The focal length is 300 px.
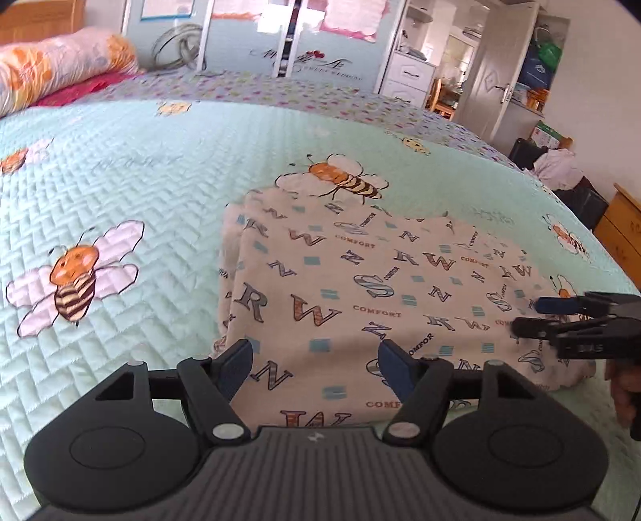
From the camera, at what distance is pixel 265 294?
0.195 meters

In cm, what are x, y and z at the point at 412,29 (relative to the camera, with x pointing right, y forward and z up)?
(88.7, 193.4, 220.1)

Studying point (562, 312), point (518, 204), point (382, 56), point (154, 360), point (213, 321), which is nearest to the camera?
point (154, 360)

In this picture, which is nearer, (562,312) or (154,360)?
(154,360)

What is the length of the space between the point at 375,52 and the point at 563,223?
6.358 ft

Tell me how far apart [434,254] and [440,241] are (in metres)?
0.032

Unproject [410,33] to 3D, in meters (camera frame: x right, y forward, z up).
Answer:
(0.852, 1.920, 2.130)

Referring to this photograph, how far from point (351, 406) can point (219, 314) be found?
4.17 inches

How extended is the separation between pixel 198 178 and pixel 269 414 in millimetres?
284

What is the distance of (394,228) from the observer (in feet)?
1.026

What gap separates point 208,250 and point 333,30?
2.243 metres

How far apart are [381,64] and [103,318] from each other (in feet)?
7.940

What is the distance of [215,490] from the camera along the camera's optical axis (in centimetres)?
4.0

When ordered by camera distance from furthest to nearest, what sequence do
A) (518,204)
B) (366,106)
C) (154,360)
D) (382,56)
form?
(382,56) → (366,106) → (518,204) → (154,360)

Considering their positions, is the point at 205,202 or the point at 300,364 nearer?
the point at 300,364

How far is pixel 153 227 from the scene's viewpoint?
0.811ft

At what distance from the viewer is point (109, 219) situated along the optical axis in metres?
0.242

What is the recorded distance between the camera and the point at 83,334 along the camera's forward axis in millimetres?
154

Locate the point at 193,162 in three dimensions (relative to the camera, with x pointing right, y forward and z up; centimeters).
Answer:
(-16.3, 35.8, 14.7)

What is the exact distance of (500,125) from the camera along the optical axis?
2.056 metres

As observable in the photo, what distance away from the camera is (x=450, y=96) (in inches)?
154.34

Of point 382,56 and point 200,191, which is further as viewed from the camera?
point 382,56

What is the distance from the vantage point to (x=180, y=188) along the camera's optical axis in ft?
0.993
